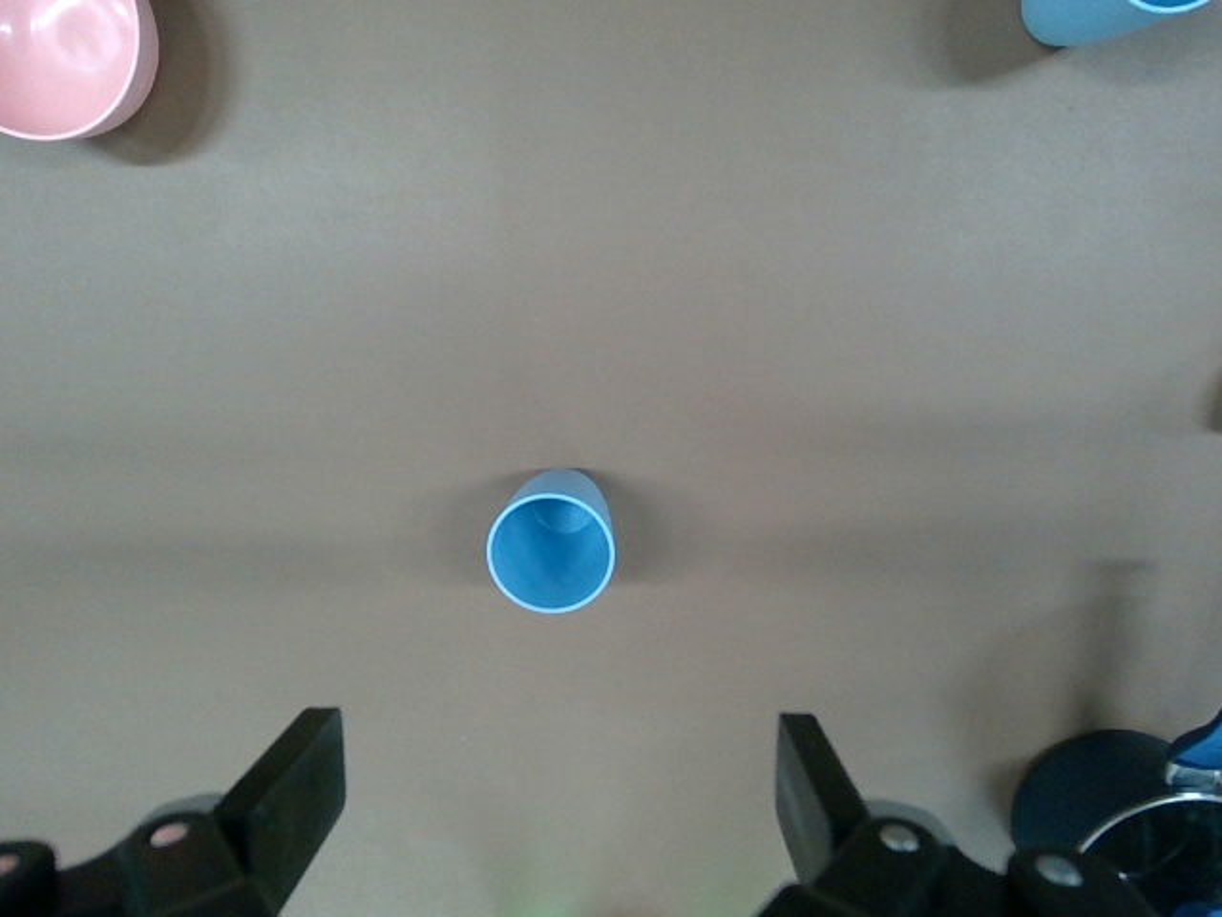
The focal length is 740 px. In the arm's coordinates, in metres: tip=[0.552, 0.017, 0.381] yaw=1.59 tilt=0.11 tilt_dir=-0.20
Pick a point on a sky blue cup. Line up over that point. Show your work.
Sky blue cup: at (554, 535)
Where the gripper would land: (608, 423)
Gap right in the image ≈ -0.041 m
Gap up in the image ≈ -0.081 m
Image right, in the arm's axes = (cos(yaw), sin(yaw)) = (cos(1.59), sin(1.59)) = (-0.019, 1.000)
Image up, in the arm's axes = (-sin(yaw), cos(yaw)) = (-1.000, -0.019)
Move = gap right * image right + gap up * image up = -0.041 * (-0.019, 1.000) + (-0.081) * (-1.000, -0.019) = (0.082, -0.039) m
Target = tip + move = (0.552, 0.017) + (0.082, -0.039) = (0.634, -0.022) m
Length of the move = sqrt(0.082^2 + (-0.039)^2) = 0.091 m
Already lined up (within 0.02 m)? 0.091 >= 0.02, so no
